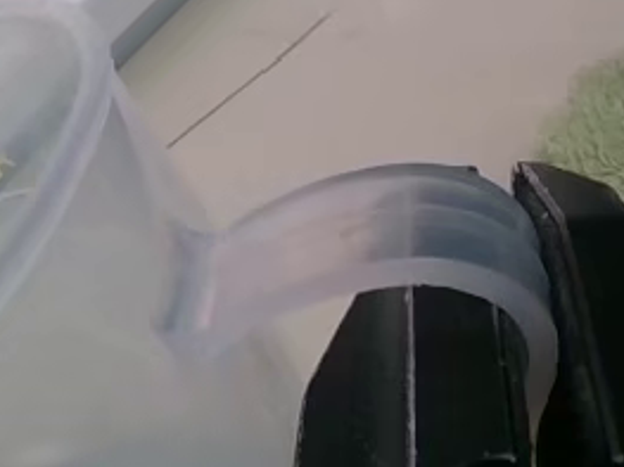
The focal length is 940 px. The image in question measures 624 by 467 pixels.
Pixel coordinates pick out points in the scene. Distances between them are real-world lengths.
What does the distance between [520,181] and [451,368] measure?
29 millimetres

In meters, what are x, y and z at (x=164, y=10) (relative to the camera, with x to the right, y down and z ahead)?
(-0.056, -0.086, 0.363)

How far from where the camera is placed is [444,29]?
27.2 centimetres

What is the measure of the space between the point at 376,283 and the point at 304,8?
0.263m

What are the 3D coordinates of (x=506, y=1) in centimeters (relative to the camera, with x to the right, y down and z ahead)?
(5.8, -6.9, 27.1)

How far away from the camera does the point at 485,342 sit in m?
0.066

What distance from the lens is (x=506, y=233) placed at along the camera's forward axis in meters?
0.076

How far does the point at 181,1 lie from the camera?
36.9 centimetres

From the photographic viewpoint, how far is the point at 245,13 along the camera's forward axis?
0.341m

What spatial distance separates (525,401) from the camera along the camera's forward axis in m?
0.066

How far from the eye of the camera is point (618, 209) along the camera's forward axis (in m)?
0.078

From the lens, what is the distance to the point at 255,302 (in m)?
0.078

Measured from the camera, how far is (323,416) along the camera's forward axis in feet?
0.214

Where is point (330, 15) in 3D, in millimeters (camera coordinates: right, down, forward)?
(7, -73, 311)
